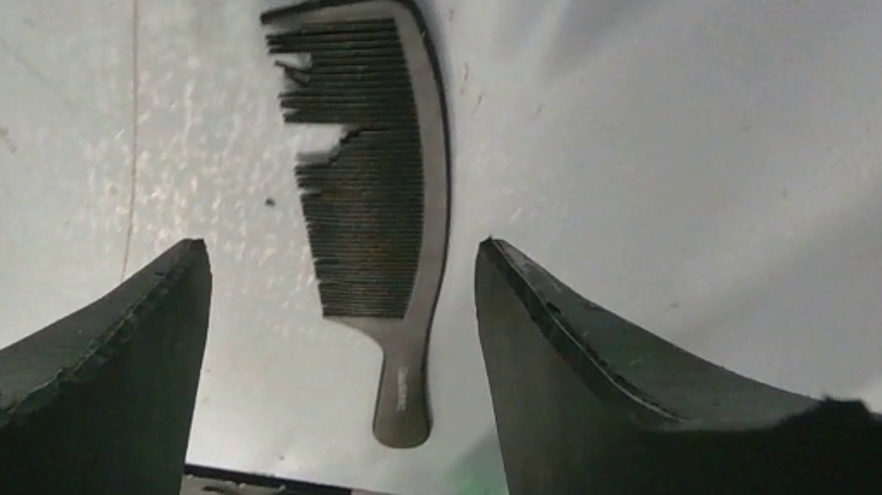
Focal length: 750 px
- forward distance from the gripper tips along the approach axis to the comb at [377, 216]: 2.7 centimetres
